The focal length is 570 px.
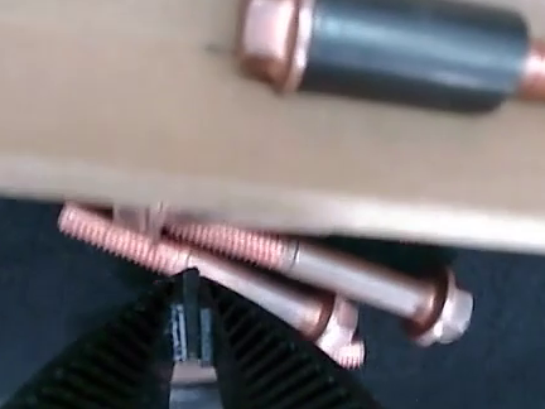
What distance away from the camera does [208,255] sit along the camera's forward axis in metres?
0.133

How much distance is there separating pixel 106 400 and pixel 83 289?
0.215ft

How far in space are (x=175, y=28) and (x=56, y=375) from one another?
0.232ft

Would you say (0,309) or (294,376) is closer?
(294,376)

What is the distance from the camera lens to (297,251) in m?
0.131

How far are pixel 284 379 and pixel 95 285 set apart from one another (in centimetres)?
7.2

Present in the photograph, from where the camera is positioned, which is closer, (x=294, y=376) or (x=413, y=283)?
(x=294, y=376)

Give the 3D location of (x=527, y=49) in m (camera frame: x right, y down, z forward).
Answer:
(0.047, -0.028, 0.108)

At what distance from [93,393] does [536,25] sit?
108 millimetres

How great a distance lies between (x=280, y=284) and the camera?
13.7 centimetres

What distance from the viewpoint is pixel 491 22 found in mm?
106

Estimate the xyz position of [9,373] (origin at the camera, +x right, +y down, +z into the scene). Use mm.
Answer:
(-80, 51, 171)

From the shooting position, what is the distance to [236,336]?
106 millimetres

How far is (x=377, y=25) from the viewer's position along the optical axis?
103 millimetres

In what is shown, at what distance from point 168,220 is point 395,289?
0.056 m

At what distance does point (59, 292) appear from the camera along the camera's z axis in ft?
0.487

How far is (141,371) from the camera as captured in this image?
0.096 m

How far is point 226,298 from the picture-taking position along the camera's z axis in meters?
0.118

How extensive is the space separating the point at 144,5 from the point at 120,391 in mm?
74

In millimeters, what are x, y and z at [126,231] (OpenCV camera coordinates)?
(-33, 6, 127)

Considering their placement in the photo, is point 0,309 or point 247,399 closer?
point 247,399
